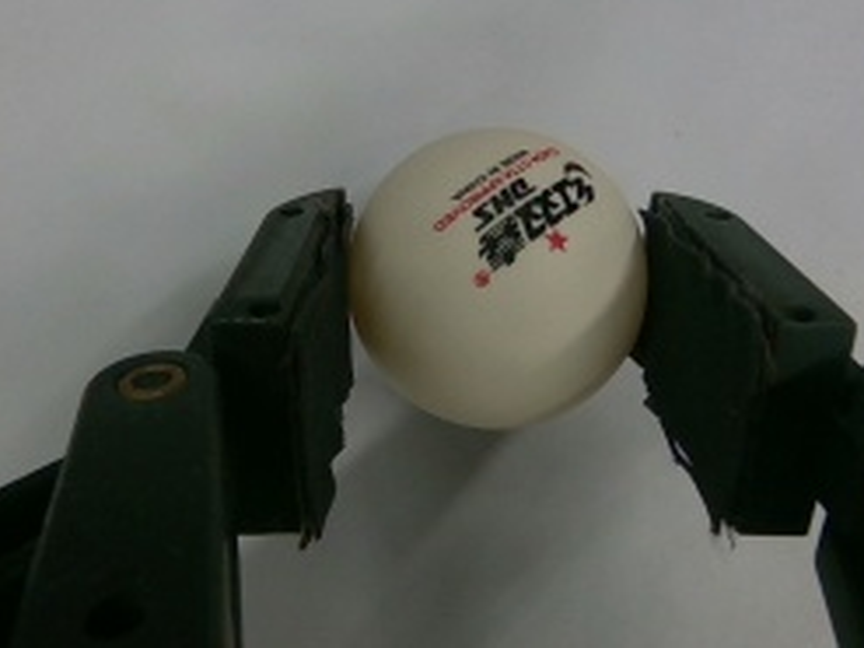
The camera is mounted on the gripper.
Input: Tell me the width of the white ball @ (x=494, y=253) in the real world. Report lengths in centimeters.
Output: Approximately 3.3 cm
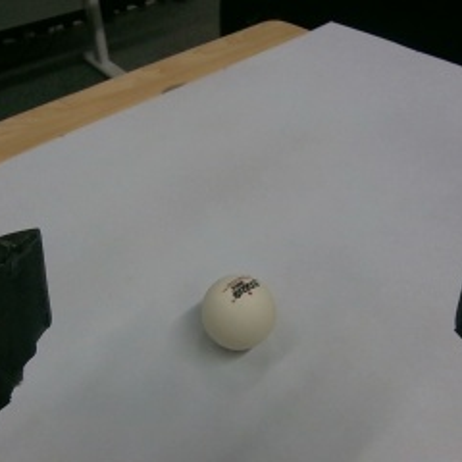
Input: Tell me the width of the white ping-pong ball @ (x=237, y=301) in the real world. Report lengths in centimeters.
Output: Approximately 3.7 cm
